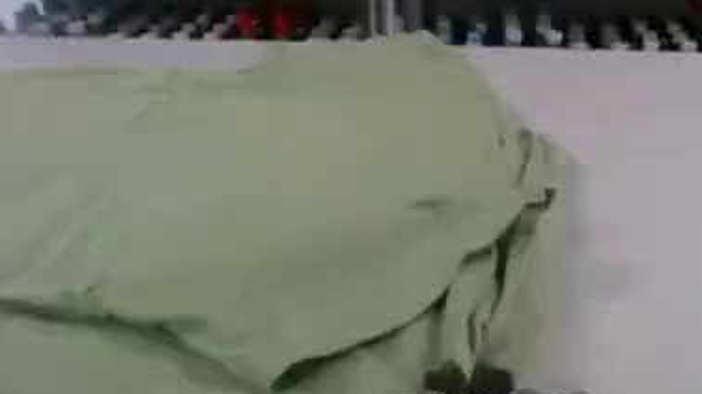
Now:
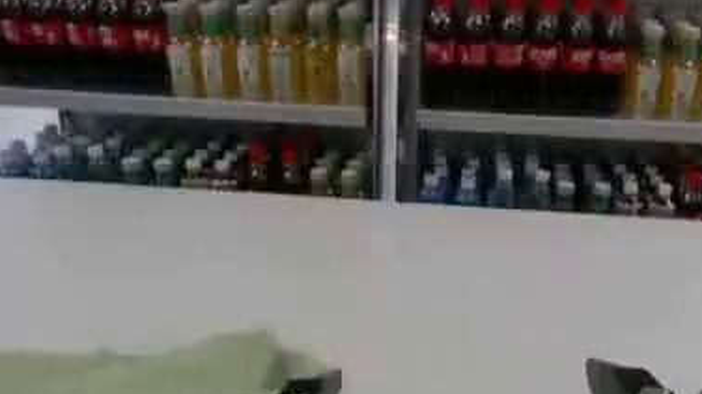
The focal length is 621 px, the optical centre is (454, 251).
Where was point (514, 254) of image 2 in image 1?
[508, 92]
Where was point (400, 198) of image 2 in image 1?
hidden
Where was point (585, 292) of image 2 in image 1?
[587, 127]
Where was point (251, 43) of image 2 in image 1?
out of view
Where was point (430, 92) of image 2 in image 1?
out of view
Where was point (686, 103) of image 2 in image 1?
out of view
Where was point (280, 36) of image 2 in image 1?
out of view
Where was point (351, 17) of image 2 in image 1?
out of view
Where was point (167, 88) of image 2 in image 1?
out of view
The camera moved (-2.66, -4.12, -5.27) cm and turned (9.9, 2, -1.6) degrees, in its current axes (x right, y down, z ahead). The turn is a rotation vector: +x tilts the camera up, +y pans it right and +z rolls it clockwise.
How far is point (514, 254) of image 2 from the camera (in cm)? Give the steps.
In image 1: (508, 92)
Lens distortion: small
With the camera's turn undone = (508, 92) rotated by (-9.9, -2, 1.6) degrees = (488, 204)
Disparity in y = 204 - 254 = -50 px
Pixels from centre = 204 - 251 = -47 px
Depth = (focal length × move down - pixels from centre × move ahead) / disparity = (621 × (-4.12) - (-47) × (-5.27)) / (-50) = (-2558.52 - 247.69) / (-50) = -2806.21 / (-50) = 56.1 cm
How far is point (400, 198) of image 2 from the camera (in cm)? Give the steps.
In image 1: hidden, so can't triangulate
Depth ≈ 135.3 cm
